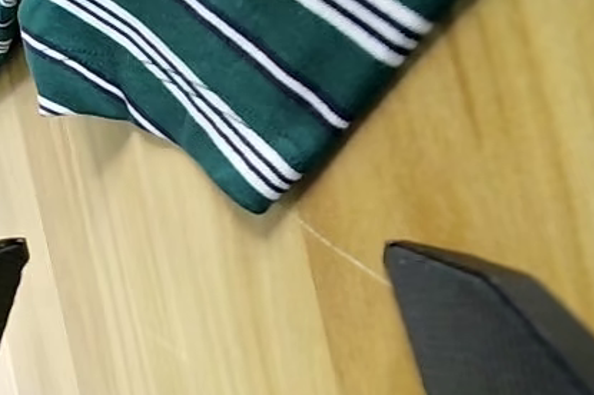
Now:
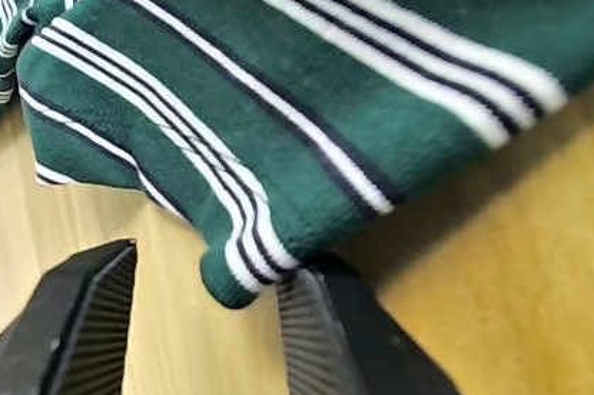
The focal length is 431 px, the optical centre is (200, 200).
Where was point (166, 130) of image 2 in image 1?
[148, 65]
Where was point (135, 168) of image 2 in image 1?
[123, 100]
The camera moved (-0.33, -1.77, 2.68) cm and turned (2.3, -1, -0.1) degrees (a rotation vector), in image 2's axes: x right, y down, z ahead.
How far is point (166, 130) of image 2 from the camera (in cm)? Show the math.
In image 1: (148, 65)
Lens distortion: small
Without the rotation = (148, 65) rotated by (-2.3, 1, 0.1) degrees = (156, 84)
Shift in y = 84 - 130 = -46 px
Pixels from centre = 84 - 200 = -116 px
Depth = (focal length * move down - pixels from centre * move ahead) / shift = (431 * (-1.77) - (-116) * 2.68) / (-46) = (-762.87 - (-310.88)) / (-46) = -451.99 / (-46) = 9.8 cm
